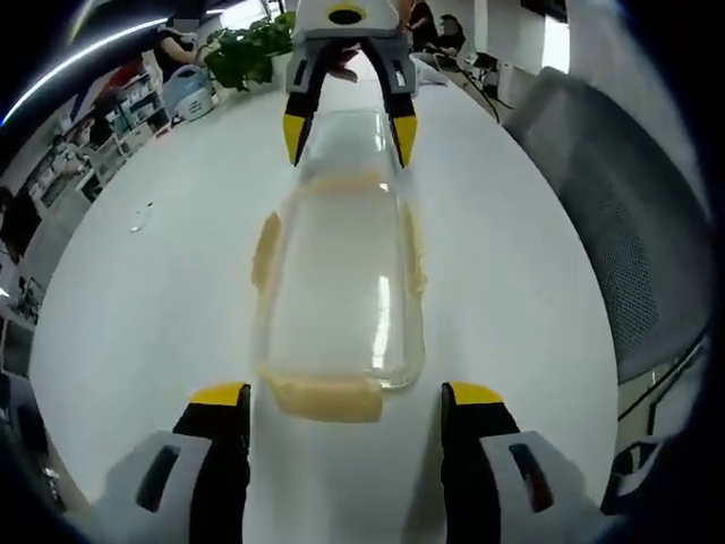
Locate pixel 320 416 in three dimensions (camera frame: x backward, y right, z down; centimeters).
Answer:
(-12.3, -2.2, 8.4)

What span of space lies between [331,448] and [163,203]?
384 millimetres

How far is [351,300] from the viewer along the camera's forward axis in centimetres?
16.2

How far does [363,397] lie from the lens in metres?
0.13

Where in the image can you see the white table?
(147, 295)

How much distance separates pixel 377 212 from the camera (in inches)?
8.01

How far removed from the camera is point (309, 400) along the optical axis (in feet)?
0.42

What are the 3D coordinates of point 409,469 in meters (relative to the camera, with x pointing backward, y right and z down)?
(-0.101, 0.030, 0.113)

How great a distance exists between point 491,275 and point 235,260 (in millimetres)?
211

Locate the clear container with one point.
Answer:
(340, 283)

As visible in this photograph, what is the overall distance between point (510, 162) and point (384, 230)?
22.0 cm

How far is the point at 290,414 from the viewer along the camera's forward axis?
0.407 feet

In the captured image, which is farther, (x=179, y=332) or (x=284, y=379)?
(x=179, y=332)

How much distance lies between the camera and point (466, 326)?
14.5cm

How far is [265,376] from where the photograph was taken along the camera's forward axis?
13.7cm

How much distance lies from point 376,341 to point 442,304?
0.05 m

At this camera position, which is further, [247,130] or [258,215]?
[247,130]

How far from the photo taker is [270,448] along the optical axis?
0.11 meters

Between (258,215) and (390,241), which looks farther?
(258,215)
